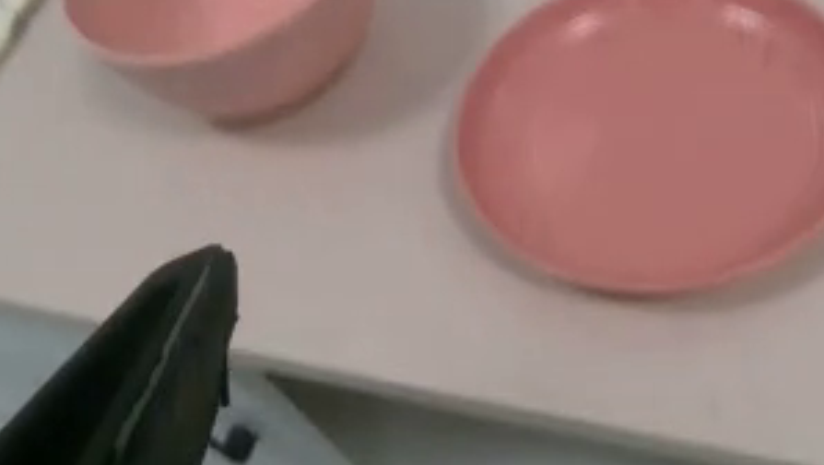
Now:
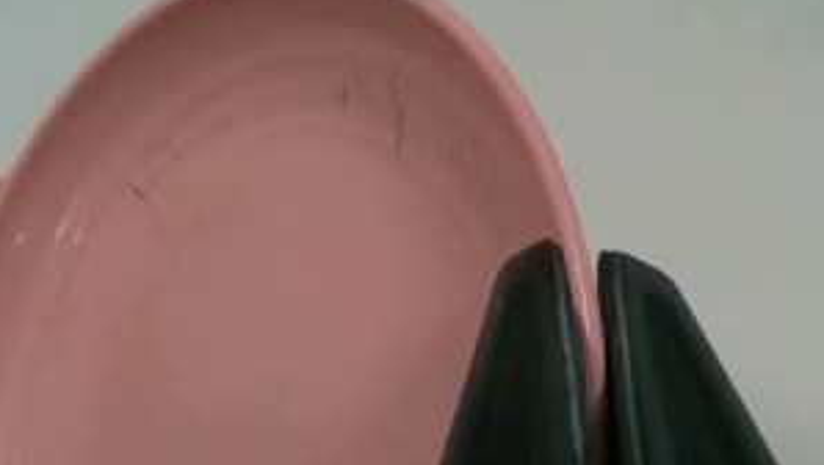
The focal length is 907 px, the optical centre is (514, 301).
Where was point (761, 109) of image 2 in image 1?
out of view
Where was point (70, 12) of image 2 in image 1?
out of view
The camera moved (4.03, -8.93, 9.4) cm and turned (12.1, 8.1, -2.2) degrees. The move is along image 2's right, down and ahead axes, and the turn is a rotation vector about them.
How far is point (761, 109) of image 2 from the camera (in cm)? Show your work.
Same point in image 1: out of view, so can't triangulate
Depth ≈ 52.8 cm
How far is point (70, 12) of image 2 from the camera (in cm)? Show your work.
Same point in image 1: out of view, so can't triangulate
Depth ≈ 61.7 cm
